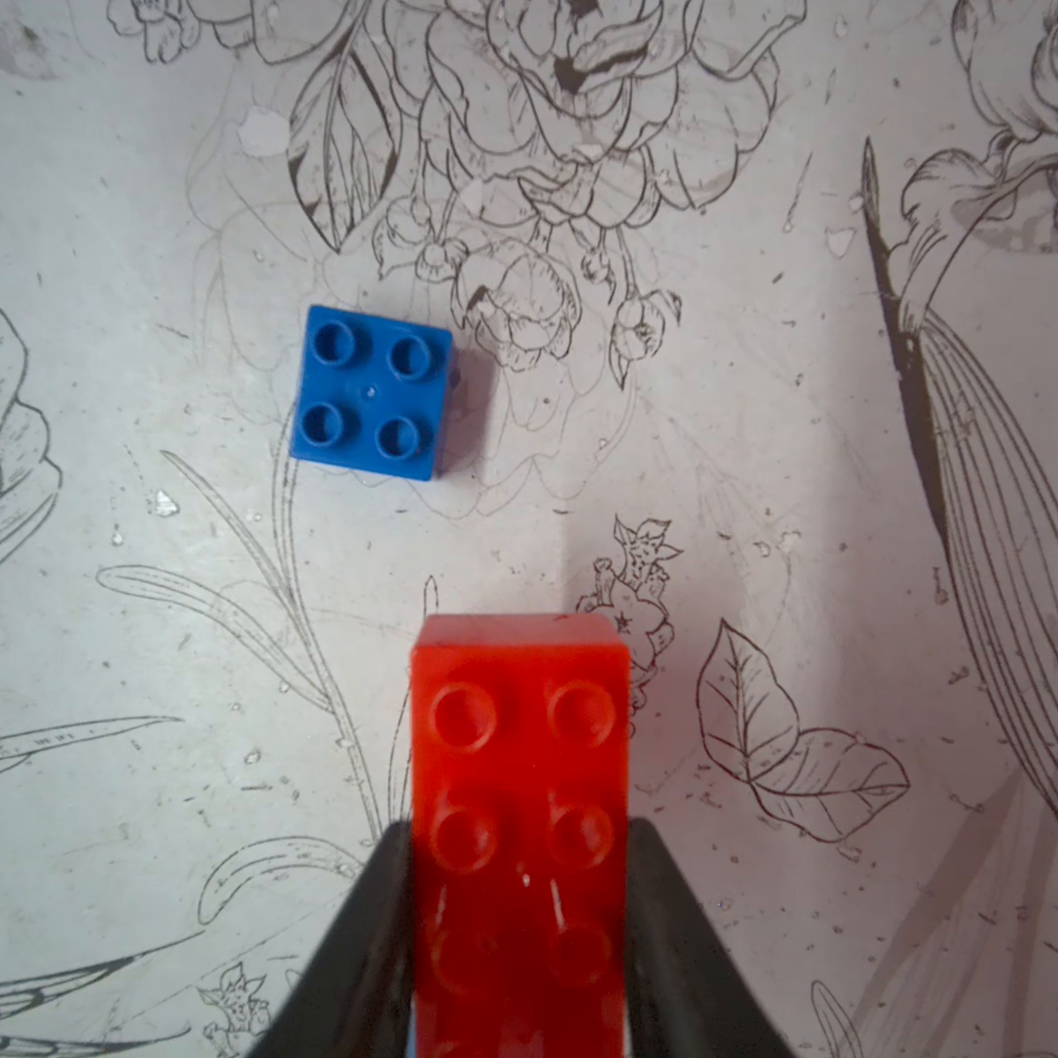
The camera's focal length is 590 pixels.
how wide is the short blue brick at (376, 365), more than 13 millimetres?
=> yes
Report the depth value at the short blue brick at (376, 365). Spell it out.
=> one hundred twenty-nine millimetres
